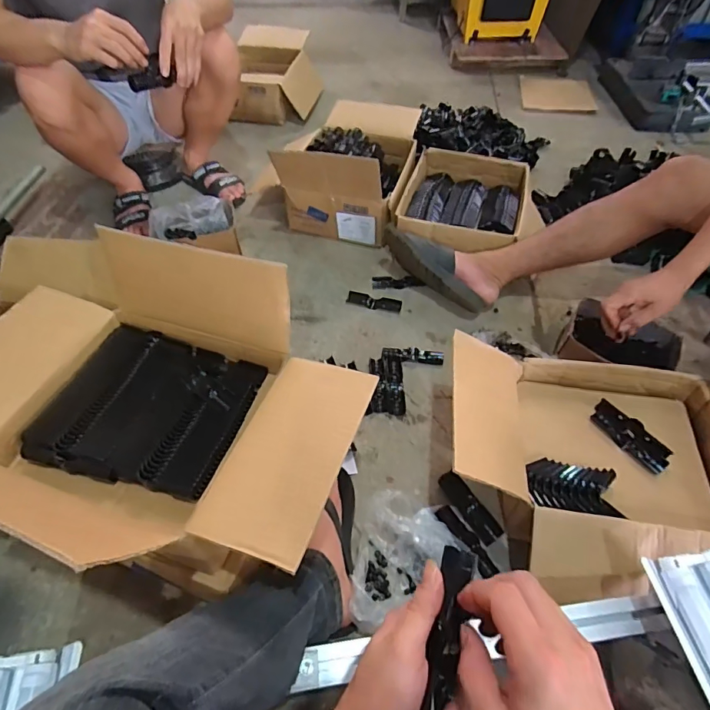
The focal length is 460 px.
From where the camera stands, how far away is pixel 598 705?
255 millimetres

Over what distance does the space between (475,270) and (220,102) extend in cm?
77.3

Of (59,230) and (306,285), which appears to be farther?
(59,230)

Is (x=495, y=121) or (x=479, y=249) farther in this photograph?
(x=495, y=121)

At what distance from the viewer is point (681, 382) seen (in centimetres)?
81.3

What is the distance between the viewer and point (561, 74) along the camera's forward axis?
6.609ft

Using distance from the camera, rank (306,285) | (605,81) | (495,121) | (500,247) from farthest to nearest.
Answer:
(605,81)
(495,121)
(306,285)
(500,247)

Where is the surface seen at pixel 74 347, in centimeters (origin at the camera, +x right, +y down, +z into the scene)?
(-42.0, -1.1, 68.4)

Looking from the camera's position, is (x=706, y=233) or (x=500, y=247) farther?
(x=500, y=247)

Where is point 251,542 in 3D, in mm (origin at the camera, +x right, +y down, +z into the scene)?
(-108, 197, 478)

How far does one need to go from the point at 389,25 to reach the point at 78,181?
1.780 meters

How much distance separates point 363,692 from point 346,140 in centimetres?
128.1

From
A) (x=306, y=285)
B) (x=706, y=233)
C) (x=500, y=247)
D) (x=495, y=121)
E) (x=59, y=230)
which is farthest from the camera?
(x=495, y=121)

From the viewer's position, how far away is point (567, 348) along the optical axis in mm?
925

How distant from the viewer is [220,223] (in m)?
1.150

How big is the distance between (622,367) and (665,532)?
0.299m

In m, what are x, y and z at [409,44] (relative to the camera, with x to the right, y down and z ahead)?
(0.263, -1.486, 2.185)

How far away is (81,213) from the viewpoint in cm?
134.0

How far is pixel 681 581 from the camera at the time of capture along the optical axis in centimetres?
51.9

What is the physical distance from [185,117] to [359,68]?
1040mm

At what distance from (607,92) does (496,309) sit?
1371 millimetres

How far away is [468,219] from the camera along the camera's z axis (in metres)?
1.169

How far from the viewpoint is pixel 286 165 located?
110.9cm
